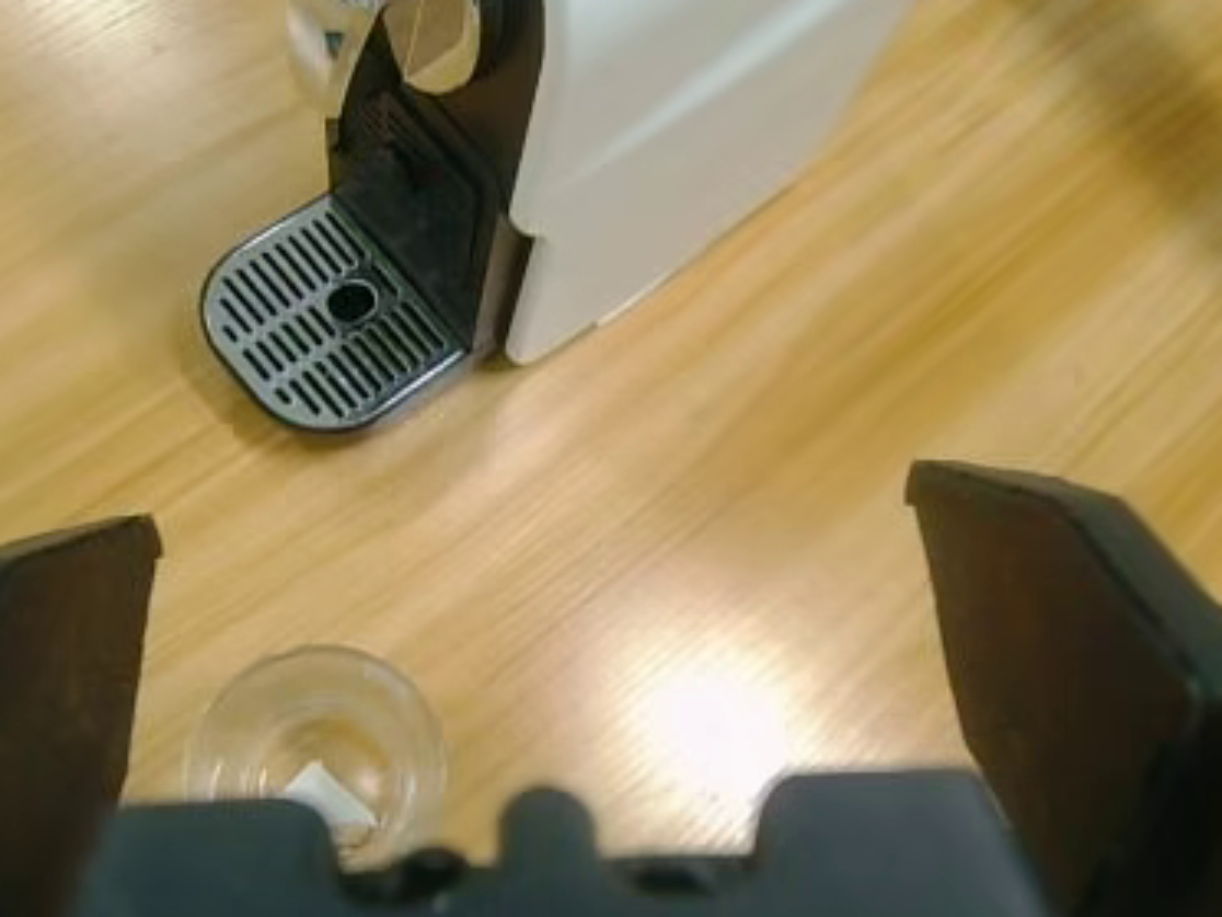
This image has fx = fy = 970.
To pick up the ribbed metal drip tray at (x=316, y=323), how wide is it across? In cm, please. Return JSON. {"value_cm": 7.4}
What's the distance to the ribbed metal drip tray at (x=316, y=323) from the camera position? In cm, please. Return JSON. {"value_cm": 36.1}
